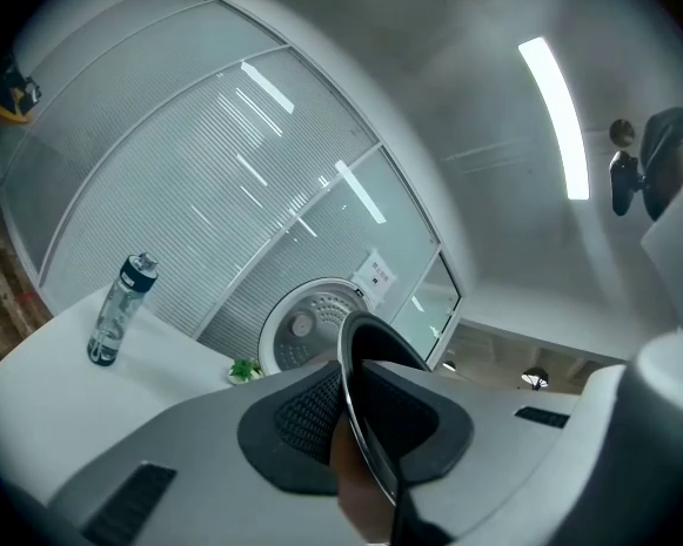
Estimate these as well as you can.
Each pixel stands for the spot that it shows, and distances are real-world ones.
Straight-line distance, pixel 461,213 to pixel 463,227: 0.17 meters.
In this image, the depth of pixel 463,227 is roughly 1.86 meters.
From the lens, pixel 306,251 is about 1.05 meters away.
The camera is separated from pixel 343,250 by 1.16 meters.
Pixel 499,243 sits 1.93 meters from the camera.
